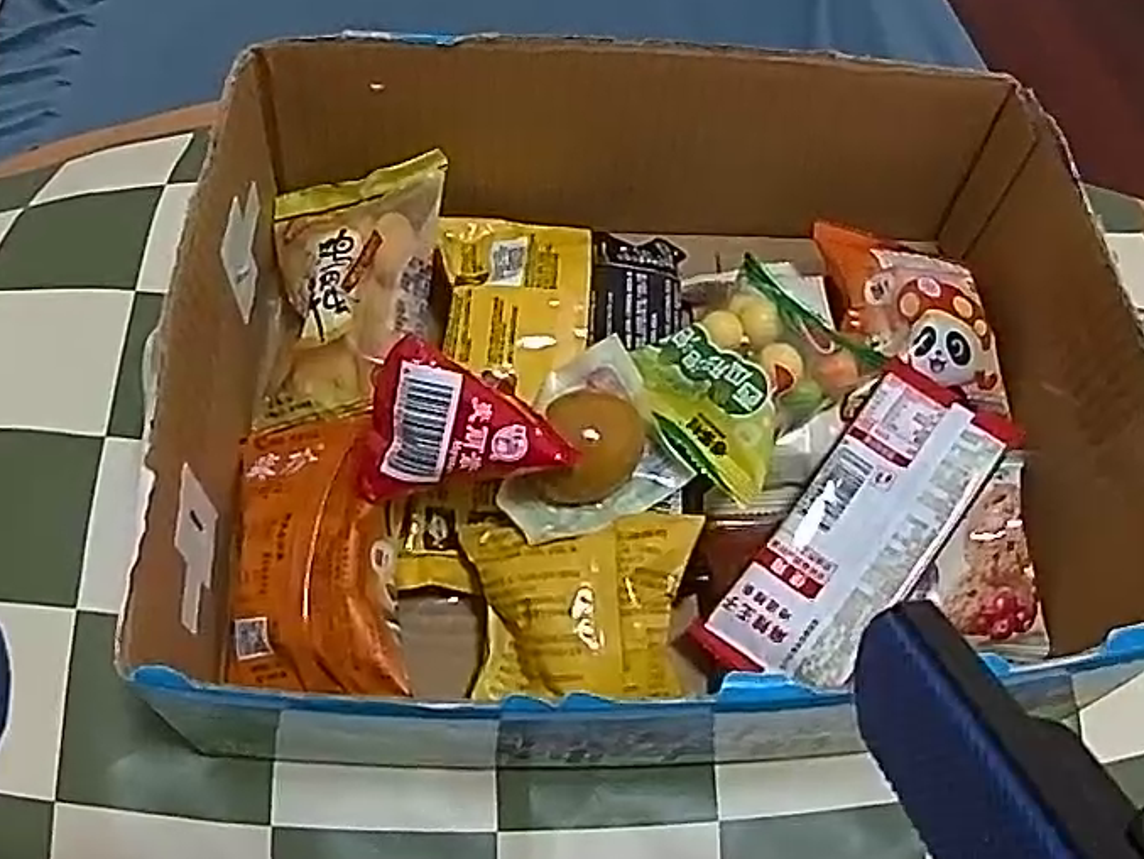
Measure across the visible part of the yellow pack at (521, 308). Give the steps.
True size ≈ 5.3 cm
Edge pixels: (450, 308), (590, 308)
Size in pixels = 590 − 450 = 140 px
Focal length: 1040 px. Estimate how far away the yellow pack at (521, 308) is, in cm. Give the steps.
Distance from the camera = focal length × true size / size in pixels = 1040 × 5.3 / 140 = 39.4 cm
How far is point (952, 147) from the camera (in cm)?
40.3
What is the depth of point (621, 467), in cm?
34.1
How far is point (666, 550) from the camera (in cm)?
32.9
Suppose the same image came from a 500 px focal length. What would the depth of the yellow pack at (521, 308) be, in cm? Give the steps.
Distance from the camera = focal length × true size / size in pixels = 500 × 5.3 / 140 = 18.9 cm
